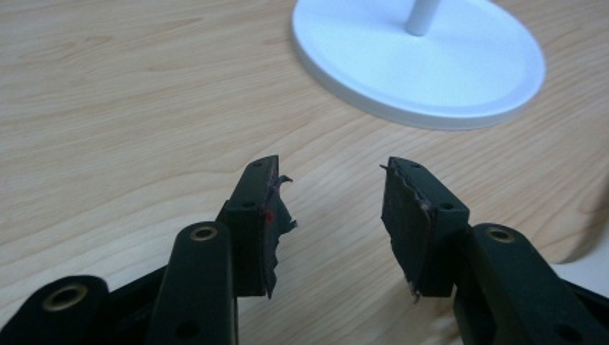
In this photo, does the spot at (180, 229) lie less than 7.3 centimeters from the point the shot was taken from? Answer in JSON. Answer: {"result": false}
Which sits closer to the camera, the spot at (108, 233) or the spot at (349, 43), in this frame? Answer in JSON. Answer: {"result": "spot at (108, 233)"}
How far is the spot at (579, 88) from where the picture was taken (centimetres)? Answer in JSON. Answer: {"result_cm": 25.5}
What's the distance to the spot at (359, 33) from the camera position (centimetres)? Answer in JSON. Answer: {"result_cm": 25.4}
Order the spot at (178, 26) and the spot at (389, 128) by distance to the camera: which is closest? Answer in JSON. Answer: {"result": "spot at (389, 128)"}
